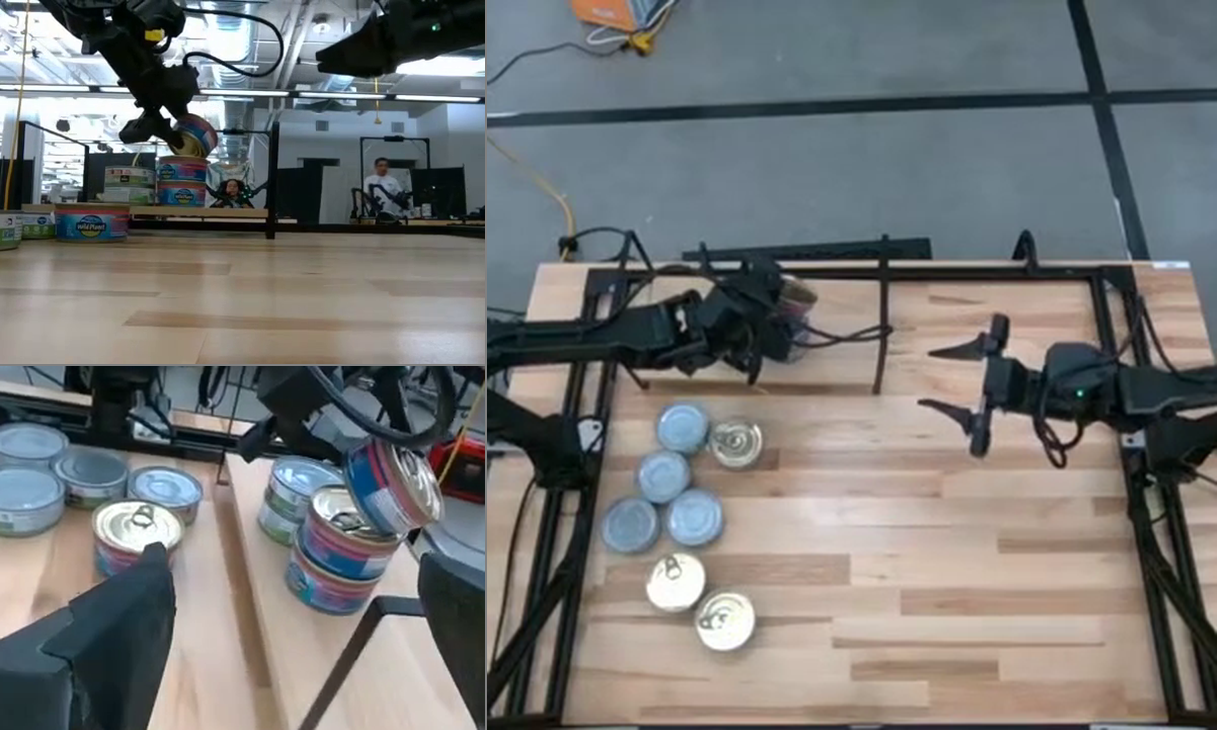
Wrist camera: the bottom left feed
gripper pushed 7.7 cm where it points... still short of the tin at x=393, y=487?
yes
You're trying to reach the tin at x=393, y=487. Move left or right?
Looks like right.
